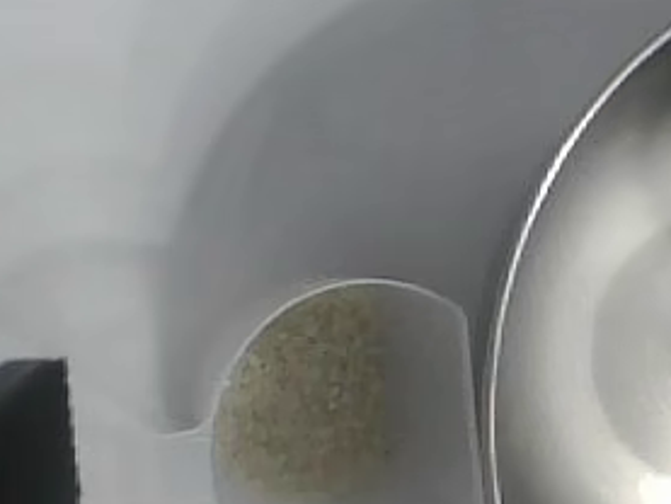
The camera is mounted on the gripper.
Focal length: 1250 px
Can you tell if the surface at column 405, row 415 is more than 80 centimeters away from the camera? No
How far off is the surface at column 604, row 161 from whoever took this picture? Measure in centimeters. Its depth is about 37.5 centimeters.
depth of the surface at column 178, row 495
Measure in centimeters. It's about 35.5 centimeters away.
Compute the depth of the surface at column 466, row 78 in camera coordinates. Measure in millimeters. 368 millimeters, roughly.
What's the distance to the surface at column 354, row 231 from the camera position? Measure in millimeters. Maybe 362 millimeters.
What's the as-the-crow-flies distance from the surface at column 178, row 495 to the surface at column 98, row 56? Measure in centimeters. Estimated: 12.2 centimeters.
